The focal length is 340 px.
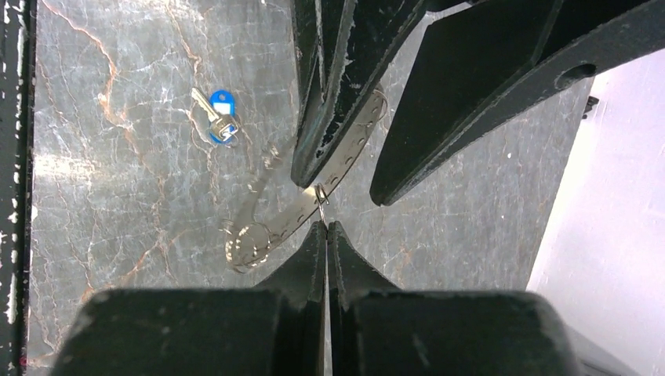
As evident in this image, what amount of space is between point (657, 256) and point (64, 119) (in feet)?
2.395

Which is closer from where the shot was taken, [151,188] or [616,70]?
[151,188]

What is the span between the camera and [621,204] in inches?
20.61

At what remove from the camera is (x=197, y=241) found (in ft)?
1.107

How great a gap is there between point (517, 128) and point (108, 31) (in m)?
0.507

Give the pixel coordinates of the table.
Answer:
[118,196]

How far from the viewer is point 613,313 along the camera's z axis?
1.706 feet

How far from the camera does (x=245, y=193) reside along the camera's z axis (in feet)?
1.137

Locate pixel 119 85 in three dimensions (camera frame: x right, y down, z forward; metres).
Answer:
(-0.175, -0.086, 0.278)

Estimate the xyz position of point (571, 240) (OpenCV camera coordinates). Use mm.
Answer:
(414, 89, 579)

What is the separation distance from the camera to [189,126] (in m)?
0.308

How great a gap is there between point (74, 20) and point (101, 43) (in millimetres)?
21

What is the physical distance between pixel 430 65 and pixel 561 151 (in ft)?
1.798

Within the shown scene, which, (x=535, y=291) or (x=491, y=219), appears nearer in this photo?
(x=491, y=219)

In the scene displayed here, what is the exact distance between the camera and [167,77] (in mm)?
291

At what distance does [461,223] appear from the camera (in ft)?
1.622

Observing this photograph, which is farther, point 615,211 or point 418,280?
point 615,211

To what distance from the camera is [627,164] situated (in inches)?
20.53
